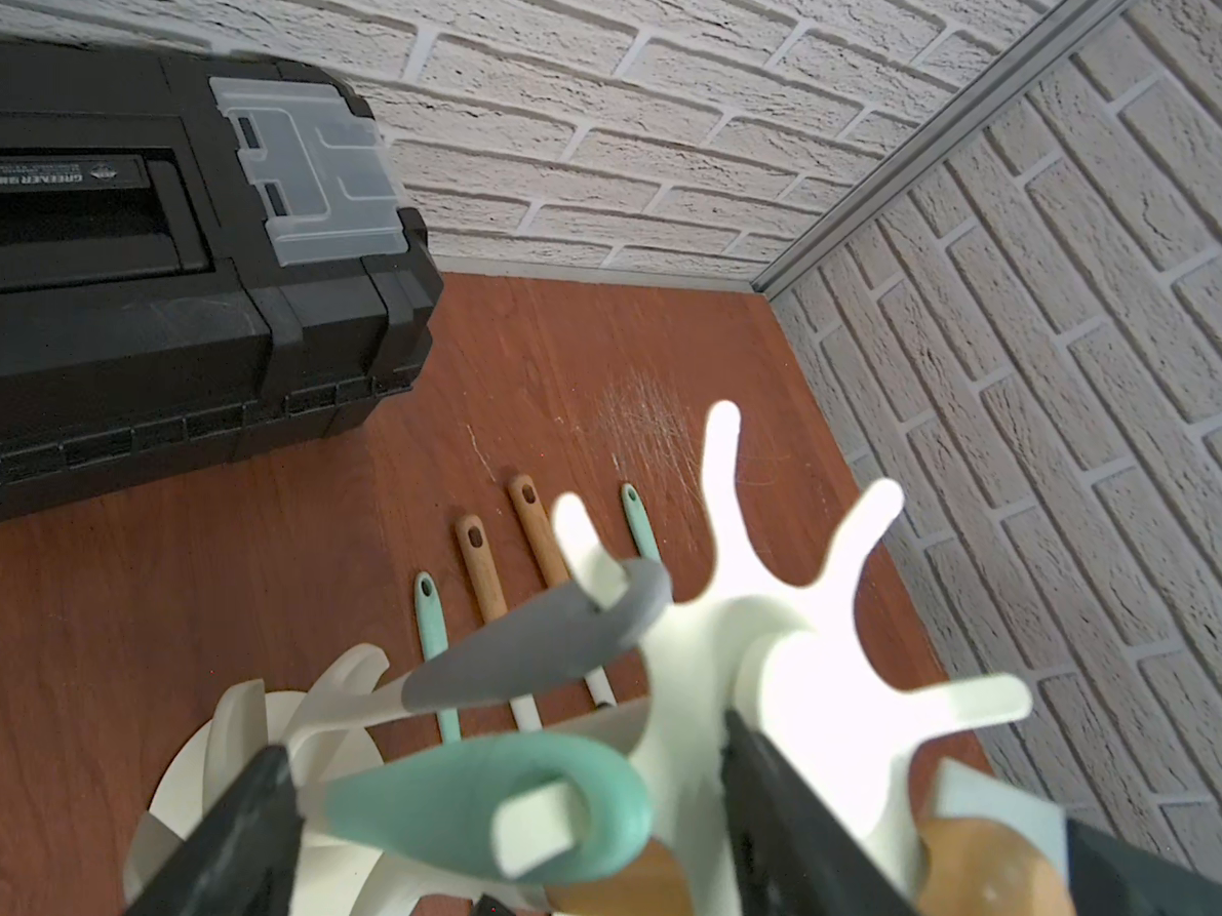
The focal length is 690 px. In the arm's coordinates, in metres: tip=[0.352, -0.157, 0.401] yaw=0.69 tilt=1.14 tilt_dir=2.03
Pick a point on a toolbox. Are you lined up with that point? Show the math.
Toolbox: pixel (57, 351)
Where the gripper would land if lowered straight down: (200, 860)
Offset right in the image ≈ -0.120 m
Offset up in the image ≈ 0.172 m
Image right, in the arm's axes = (cos(yaw), sin(yaw)) = (cos(0.69), sin(0.69)) = (0.771, 0.637)
Image up, in the arm's axes = (-sin(yaw), cos(yaw)) = (-0.637, 0.771)
Move = offset right * image right + offset up * image up = -0.120 * (0.771, 0.637) + 0.172 * (-0.637, 0.771) = (-0.202, 0.056) m
New position = tip + move = (0.352, -0.157) + (-0.202, 0.056) = (0.150, -0.101) m
Length of the move = sqrt((-0.202)^2 + 0.056^2) = 0.210 m
Lined up (within 0.02 m)? 0.210 >= 0.02, so no
